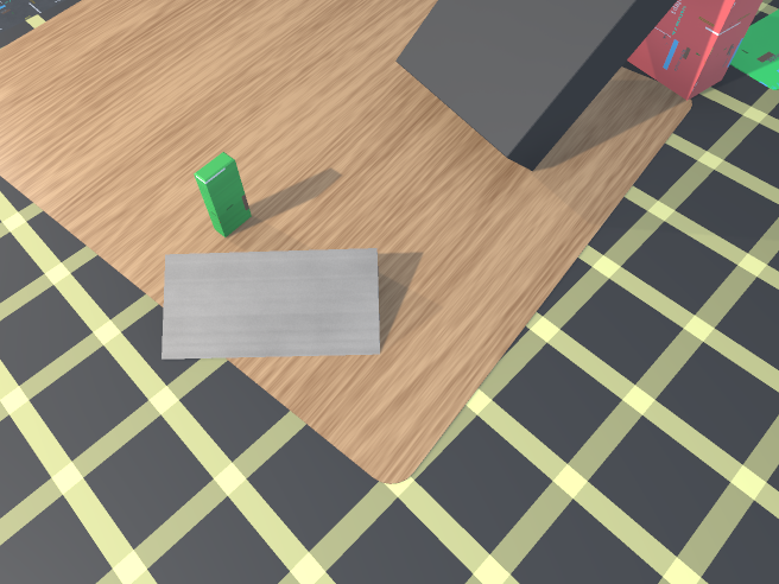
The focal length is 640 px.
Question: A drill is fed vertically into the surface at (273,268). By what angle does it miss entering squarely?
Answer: 24 deg

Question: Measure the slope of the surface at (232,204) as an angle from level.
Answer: 90 deg

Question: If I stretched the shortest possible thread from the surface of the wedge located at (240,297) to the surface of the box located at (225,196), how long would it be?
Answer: 2.7 cm

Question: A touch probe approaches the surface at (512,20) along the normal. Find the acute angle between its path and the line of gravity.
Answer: 43 deg

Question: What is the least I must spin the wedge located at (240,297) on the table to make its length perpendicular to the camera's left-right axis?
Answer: 89 deg

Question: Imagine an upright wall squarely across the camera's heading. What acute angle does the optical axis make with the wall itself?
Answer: 32 deg

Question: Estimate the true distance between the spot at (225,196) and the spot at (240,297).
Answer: 6.0 cm

